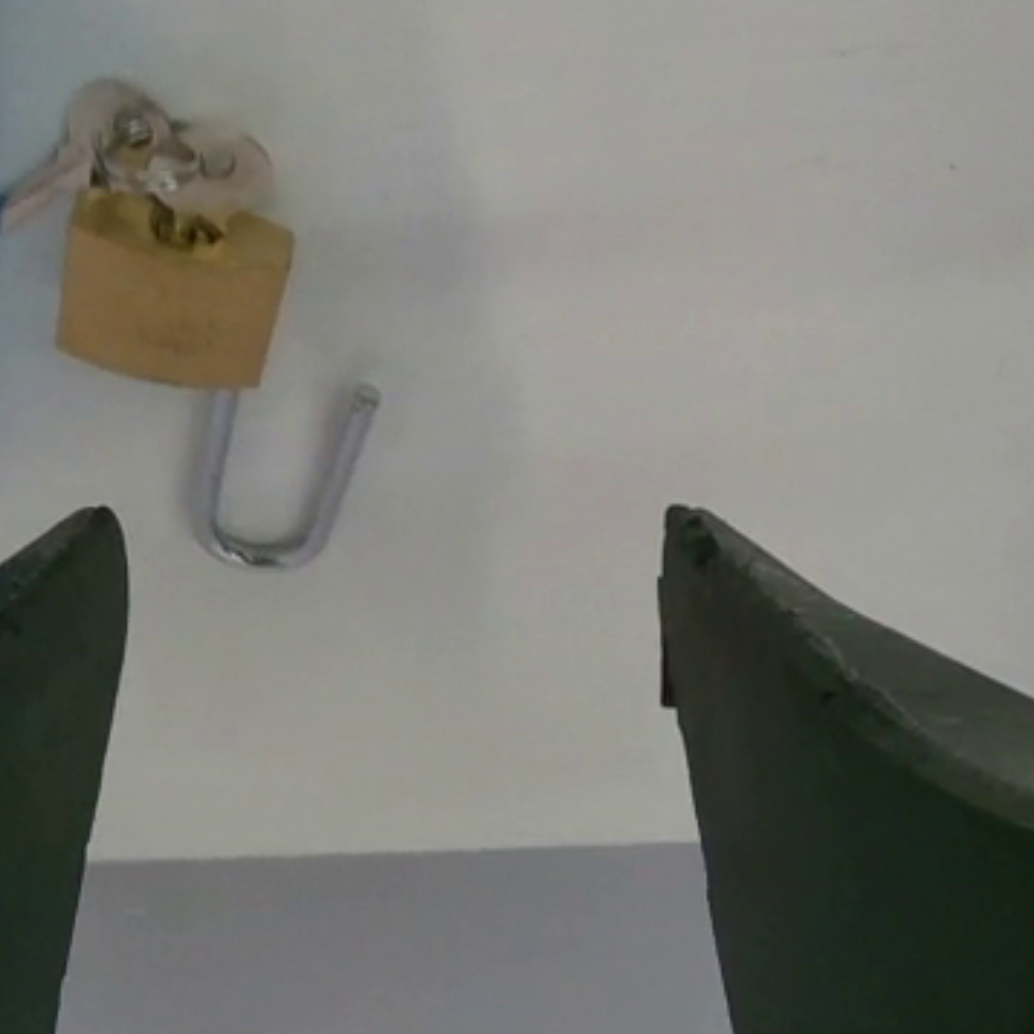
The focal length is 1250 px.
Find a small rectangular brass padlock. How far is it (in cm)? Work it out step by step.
Pixel: (166, 299)
Edges: (65, 274), (279, 312)
Size in pixels = sqrt((279 - 65)**2 + (312 - 274)**2) = 217 px
Real size ~ 3.0 cm
Distance = focal length * real size / size in pixels = 1250 * 3.0 / 217 = 17.3 cm
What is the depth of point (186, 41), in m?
0.16
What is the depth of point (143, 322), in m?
0.18
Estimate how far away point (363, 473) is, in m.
0.22
